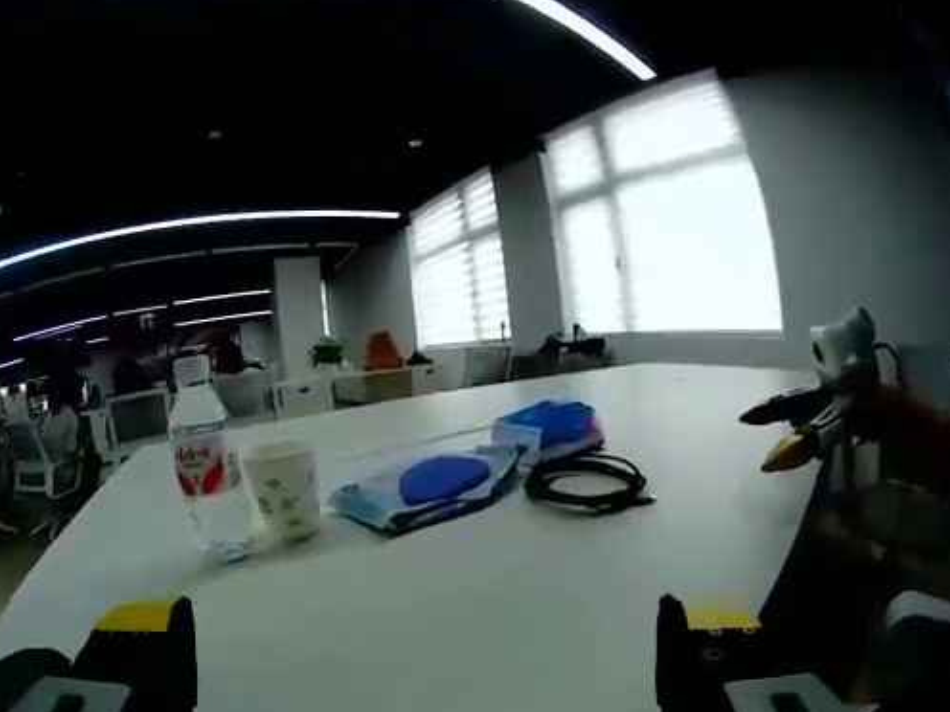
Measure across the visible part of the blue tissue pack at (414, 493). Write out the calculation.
Actual size ~ 19.3 cm
Edge pixels: (345, 515), (514, 463)
Size in the image = sqrt((514 - 345)**2 + (515 - 463)**2) = 177 px
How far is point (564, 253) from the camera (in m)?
3.119
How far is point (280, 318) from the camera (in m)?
5.397
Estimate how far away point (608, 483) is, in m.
0.415
